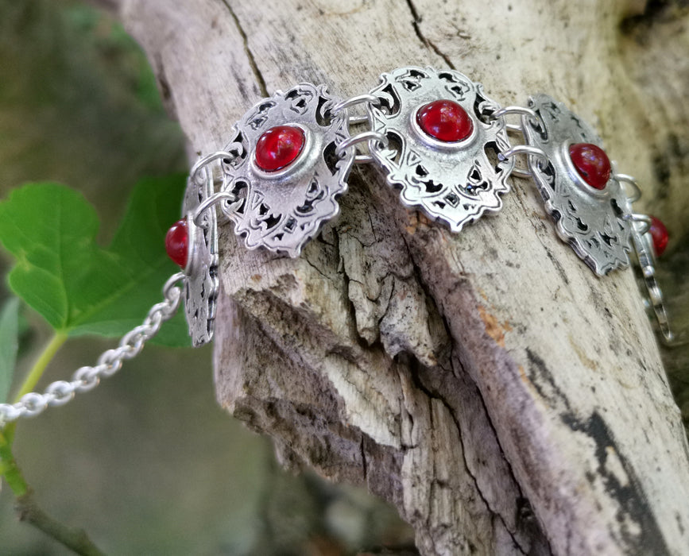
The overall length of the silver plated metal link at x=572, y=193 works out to 1.1 inches.
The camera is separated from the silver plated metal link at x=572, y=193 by 4.5 inches.
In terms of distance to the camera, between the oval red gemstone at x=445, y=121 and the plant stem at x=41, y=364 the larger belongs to the plant stem.
